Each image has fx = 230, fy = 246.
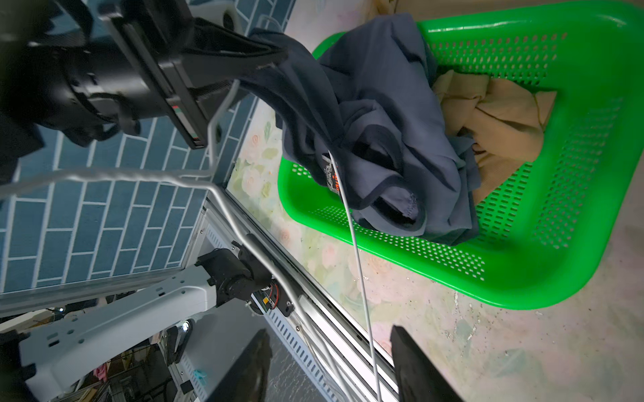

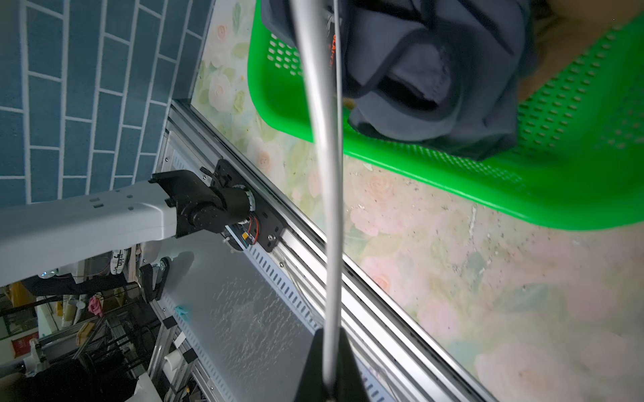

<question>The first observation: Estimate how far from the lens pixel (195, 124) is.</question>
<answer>18.5 cm, roughly.</answer>
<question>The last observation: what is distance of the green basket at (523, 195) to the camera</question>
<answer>I'd estimate 16.7 cm.</answer>
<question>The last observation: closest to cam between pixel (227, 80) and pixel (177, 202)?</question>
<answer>I'd say pixel (177, 202).</answer>
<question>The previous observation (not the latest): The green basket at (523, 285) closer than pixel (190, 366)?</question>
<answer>Yep</answer>
